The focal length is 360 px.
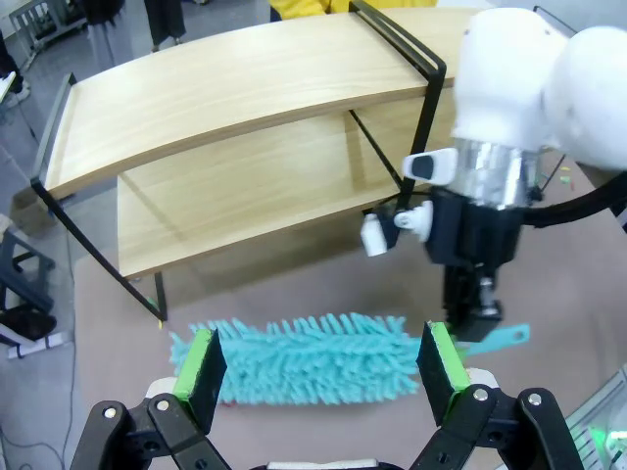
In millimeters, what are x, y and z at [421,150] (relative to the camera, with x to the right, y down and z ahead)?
(131, -108, 406)

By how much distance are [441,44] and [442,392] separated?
0.419 metres

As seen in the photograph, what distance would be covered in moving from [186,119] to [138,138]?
49 mm

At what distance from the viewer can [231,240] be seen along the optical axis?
449 mm

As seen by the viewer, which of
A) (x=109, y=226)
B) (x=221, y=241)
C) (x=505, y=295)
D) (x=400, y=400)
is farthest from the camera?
(x=109, y=226)

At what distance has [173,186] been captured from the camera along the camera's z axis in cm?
50.0

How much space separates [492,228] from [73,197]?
215.9 cm

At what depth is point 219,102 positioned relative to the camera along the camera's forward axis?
1.034 ft

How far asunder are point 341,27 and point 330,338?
374 millimetres

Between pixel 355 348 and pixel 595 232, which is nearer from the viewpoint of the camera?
pixel 355 348

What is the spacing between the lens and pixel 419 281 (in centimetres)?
58.8

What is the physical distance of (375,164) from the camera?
518 millimetres

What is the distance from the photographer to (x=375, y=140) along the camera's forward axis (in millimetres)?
541

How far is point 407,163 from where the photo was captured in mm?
339

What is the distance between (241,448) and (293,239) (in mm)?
364

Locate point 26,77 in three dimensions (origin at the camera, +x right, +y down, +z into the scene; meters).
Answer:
(-3.269, -1.855, 2.782)

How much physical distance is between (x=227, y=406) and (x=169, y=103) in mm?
424

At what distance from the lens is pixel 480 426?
7.7 cm

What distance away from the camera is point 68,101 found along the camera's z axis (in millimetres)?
347

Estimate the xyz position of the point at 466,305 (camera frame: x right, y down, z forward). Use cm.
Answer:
(14.2, 6.0, 30.5)

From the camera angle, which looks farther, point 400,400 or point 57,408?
point 57,408

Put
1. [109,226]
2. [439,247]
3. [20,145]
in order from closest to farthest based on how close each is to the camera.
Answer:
[439,247] → [109,226] → [20,145]

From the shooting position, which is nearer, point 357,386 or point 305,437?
point 357,386
